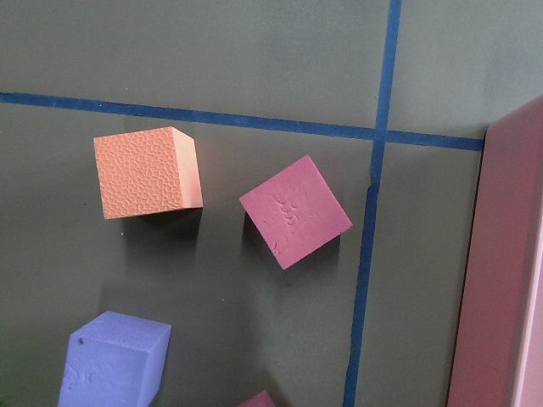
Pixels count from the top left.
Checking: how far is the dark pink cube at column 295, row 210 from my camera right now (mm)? 283
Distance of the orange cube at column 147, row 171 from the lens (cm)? 28.5
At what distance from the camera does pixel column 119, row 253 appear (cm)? 34.8
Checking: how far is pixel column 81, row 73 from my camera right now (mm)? 346
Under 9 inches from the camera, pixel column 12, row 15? no
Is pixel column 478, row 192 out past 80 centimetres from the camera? no
